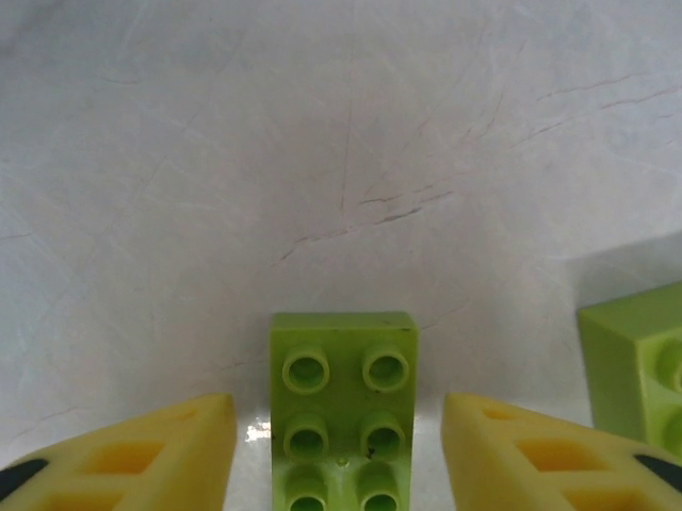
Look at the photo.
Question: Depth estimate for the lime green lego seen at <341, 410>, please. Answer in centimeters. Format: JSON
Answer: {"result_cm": 8.9}

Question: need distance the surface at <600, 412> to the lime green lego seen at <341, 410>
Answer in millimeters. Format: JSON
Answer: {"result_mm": 64}

